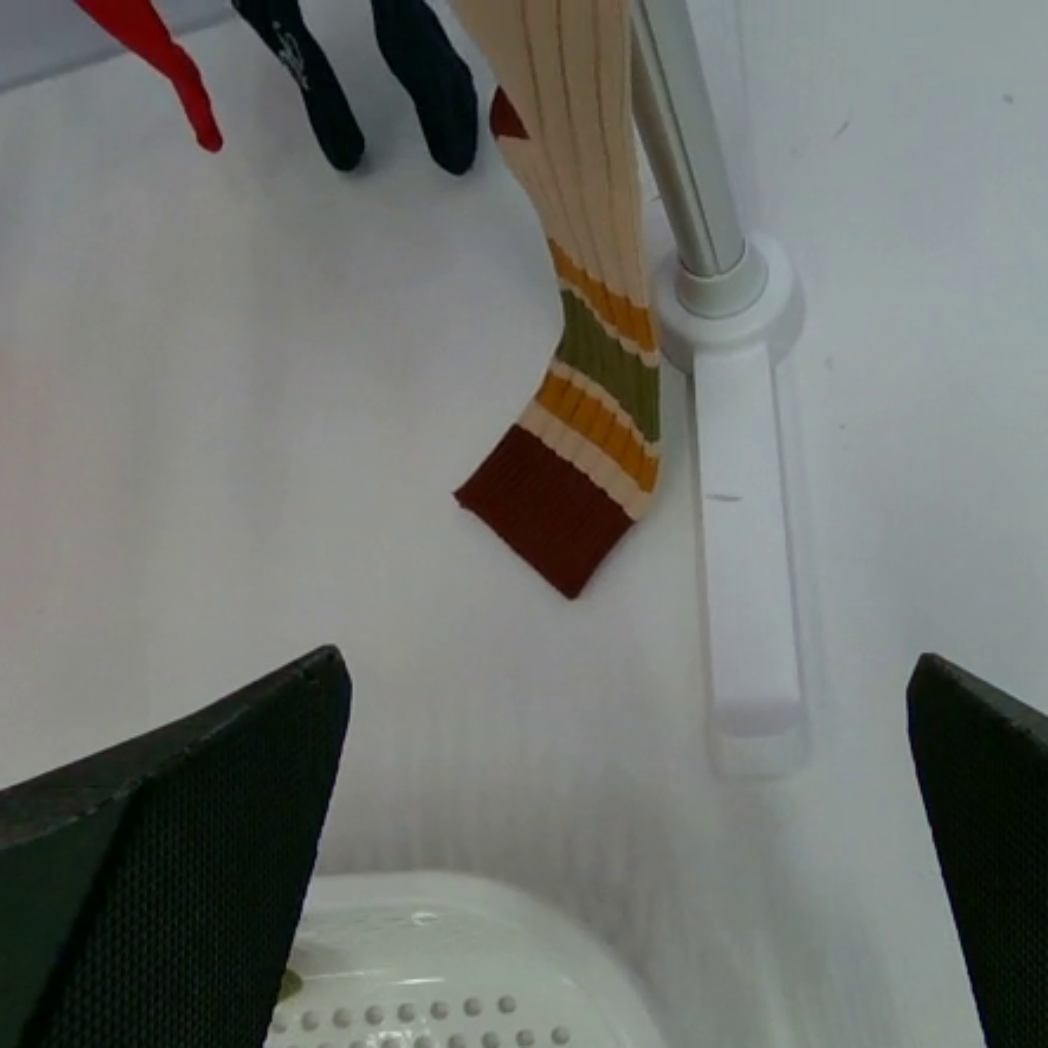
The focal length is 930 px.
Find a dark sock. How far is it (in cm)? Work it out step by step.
Location: (419, 57)
Endpoints: (408, 91), (464, 64)
Span in pixels = sqrt((464 - 408)^2 + (91 - 64)^2) = 62 px
Real span: about 2.8 cm
Depth = focal length * real span / span in pixels = 930 * 2.8 / 62 = 42.0 cm
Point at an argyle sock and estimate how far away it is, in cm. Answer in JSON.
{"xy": [568, 479], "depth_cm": 36.0}
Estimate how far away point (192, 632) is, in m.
0.384
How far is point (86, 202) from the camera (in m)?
0.491
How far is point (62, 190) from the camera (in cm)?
49.8
